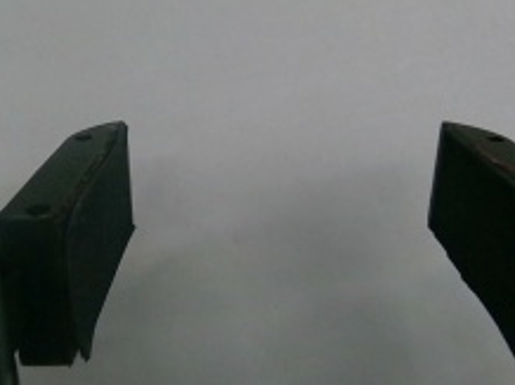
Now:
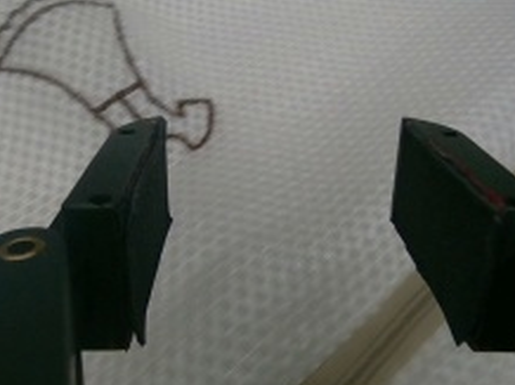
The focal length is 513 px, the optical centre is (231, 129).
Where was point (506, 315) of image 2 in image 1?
on the gripper
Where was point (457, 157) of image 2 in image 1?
on the gripper
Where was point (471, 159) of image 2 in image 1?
on the gripper
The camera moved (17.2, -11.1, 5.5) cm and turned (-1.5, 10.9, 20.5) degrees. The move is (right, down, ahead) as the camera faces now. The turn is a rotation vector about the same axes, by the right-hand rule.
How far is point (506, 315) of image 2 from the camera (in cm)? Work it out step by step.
In image 1: it moves with the camera, so can't triangulate
Estimated depth: about 6.6 cm
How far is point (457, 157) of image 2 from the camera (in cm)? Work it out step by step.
In image 1: it moves with the camera, so can't triangulate
Estimated depth: about 8.0 cm
